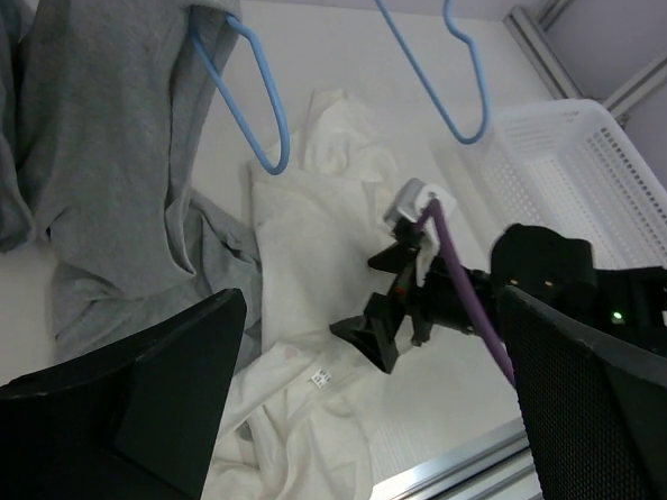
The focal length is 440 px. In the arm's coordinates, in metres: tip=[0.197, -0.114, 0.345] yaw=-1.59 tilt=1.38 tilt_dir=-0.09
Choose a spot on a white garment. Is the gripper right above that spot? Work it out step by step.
White garment: at (305, 458)
Where the gripper would land: (257, 407)
Gap right in the image ≈ 0.050 m
Gap up in the image ≈ -0.040 m
Image right, in the arm's axes = (cos(yaw), sin(yaw)) = (cos(-1.59), sin(-1.59)) = (-0.019, -1.000)
Image up, in the arm's axes = (-sin(yaw), cos(yaw)) = (1.000, -0.019)
Move = gap right × image right + gap up × image up = 0.050 × (-0.019, -1.000) + (-0.040) × (1.000, -0.019) = (-0.041, -0.049) m
New position = tip + move = (0.197, -0.114) + (-0.041, -0.049) = (0.156, -0.163) m
Distance to move = √((-0.041)² + (-0.049)²) = 0.064 m
Lined up (within 0.02 m)? 0.064 ≥ 0.02, so no
